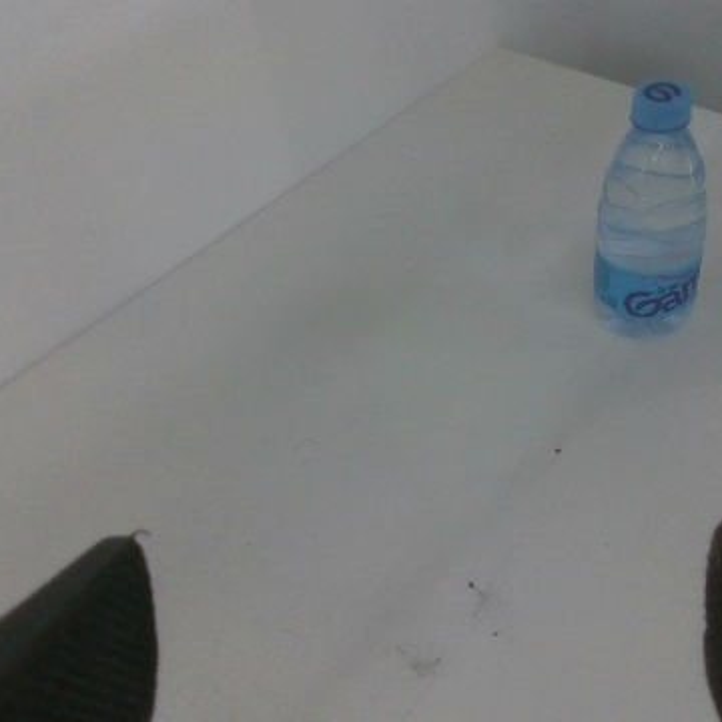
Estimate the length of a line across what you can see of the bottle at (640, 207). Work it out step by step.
Actual span: about 5.9 cm
Edge pixels: (599, 206), (705, 211)
Span in pixels = sqrt((705 - 599)^2 + (211 - 206)^2) = 106 px
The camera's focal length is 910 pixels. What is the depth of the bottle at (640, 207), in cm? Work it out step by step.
Depth = focal length * actual span / span in pixels = 910 * 5.9 / 106 = 50.7 cm
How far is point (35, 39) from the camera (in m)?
0.553
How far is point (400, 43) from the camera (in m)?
0.785
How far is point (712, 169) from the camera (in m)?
0.698
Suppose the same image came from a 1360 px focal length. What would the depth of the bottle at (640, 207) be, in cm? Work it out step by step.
Depth = focal length * actual span / span in pixels = 1360 * 5.9 / 106 = 75.7 cm
